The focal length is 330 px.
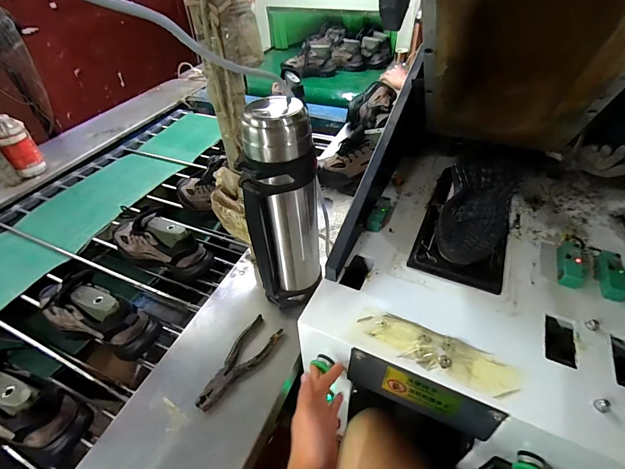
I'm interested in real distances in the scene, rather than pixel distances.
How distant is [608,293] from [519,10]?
1.496 feet

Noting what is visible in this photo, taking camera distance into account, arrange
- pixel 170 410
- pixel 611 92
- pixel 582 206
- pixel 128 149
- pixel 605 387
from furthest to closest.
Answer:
1. pixel 128 149
2. pixel 582 206
3. pixel 170 410
4. pixel 611 92
5. pixel 605 387

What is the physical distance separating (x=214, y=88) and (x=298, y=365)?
1.649 feet

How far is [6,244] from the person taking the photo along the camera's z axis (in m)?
1.02

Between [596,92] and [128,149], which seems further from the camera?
[128,149]

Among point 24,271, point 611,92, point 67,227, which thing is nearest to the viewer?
point 611,92

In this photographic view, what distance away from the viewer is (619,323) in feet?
1.58

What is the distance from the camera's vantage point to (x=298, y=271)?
66.5cm

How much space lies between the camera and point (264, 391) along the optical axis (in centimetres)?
57.7

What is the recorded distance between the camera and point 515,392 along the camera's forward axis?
16.72 inches

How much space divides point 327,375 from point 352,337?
0.07 metres

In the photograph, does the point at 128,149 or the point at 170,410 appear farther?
the point at 128,149

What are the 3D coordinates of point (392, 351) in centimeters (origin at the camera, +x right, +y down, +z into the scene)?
(11.4, 16.7, 46.8)

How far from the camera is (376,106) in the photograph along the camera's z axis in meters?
1.29

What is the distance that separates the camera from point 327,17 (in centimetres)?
207.0

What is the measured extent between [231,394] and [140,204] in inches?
31.07

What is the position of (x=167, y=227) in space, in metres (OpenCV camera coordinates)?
(-0.333, -0.015, 0.755)

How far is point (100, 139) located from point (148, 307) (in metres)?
0.76

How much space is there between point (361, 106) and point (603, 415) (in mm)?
1144

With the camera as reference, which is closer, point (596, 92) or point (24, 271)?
point (596, 92)

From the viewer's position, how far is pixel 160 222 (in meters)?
0.80

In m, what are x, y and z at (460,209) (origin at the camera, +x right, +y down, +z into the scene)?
(0.247, -0.042, 0.550)

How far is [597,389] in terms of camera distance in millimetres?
425
